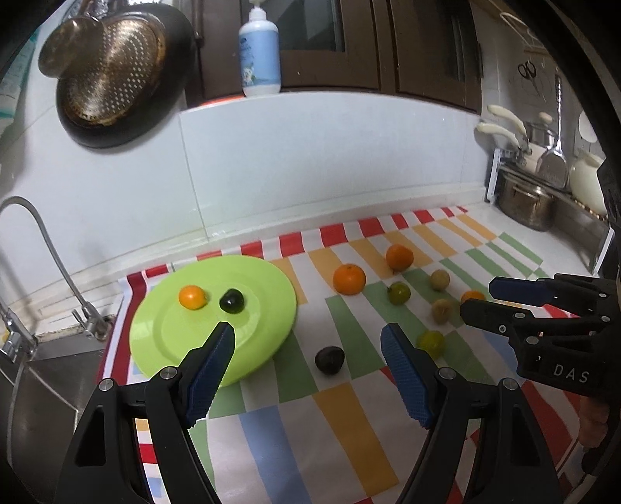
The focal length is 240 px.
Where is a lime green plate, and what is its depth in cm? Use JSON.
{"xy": [165, 329], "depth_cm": 25.4}
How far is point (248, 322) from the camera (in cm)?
26.2
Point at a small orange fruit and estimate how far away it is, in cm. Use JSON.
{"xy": [350, 278], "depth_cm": 28.1}
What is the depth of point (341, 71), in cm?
33.4
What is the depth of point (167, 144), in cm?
26.1
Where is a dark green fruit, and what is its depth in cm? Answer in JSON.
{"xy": [231, 303], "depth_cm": 26.3}
